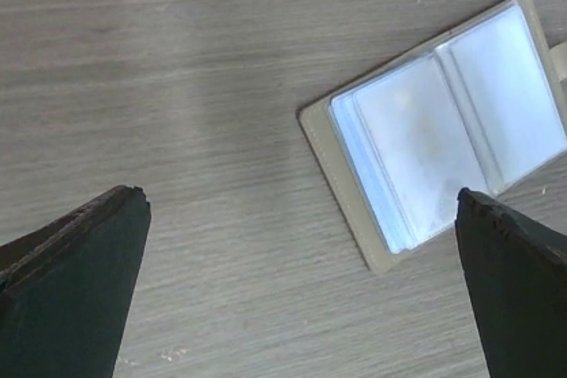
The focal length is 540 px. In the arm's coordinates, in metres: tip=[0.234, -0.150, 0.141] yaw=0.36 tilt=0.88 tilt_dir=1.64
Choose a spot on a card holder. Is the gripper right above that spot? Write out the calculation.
Card holder: at (466, 111)
Where the gripper would land: (220, 159)
Offset right in the image ≈ 0.139 m
Offset up in the image ≈ 0.025 m
Image right, in the arm's axes = (cos(yaw), sin(yaw)) = (cos(0.36), sin(0.36)) = (0.936, 0.352)
Image up, in the arm's axes = (-sin(yaw), cos(yaw)) = (-0.352, 0.936)
Move = offset right × image right + offset up × image up = 0.139 × (0.936, 0.352) + 0.025 × (-0.352, 0.936) = (0.121, 0.072) m
New position = tip + move = (0.234, -0.150) + (0.121, 0.072) = (0.355, -0.078) m
Length of the move = √(0.121² + 0.072²) = 0.141 m
Lined up (within 0.02 m)? 0.141 ≥ 0.02, so no
